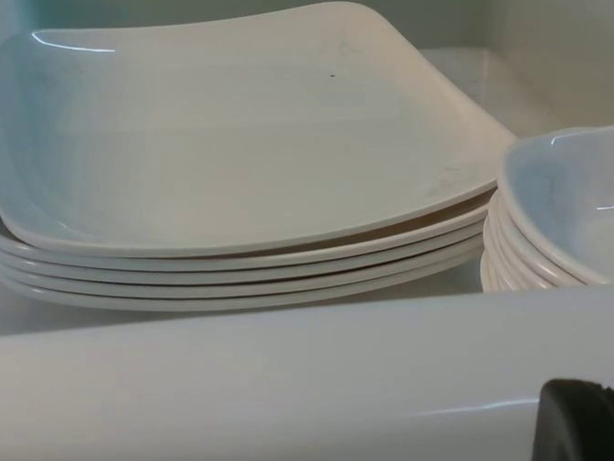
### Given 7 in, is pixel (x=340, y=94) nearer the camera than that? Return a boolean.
False

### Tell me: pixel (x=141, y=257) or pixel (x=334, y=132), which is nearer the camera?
Pixel (x=141, y=257)

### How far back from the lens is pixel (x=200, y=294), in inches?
13.0 in

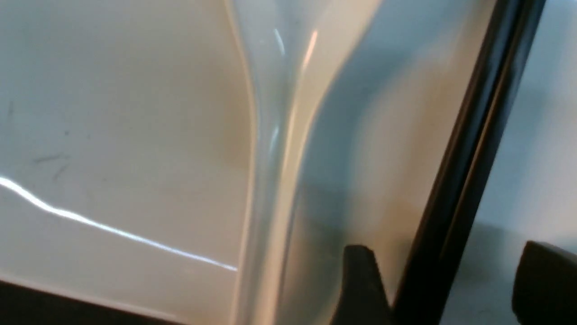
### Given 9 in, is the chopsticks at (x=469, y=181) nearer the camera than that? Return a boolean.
True

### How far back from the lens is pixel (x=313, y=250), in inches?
5.3 in

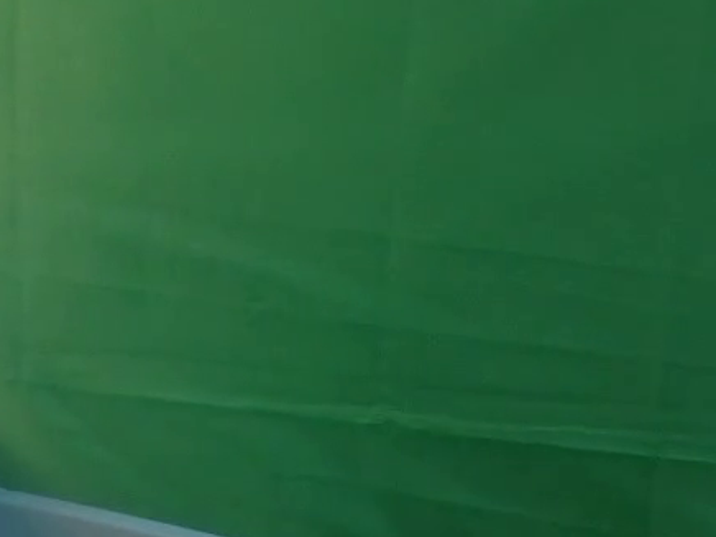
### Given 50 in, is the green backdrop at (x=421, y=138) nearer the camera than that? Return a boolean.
True

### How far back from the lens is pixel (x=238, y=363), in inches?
30.1 in

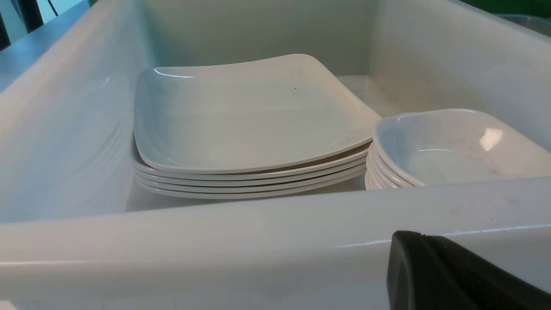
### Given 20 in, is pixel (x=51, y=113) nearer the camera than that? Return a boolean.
True

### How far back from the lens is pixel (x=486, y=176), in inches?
10.8 in

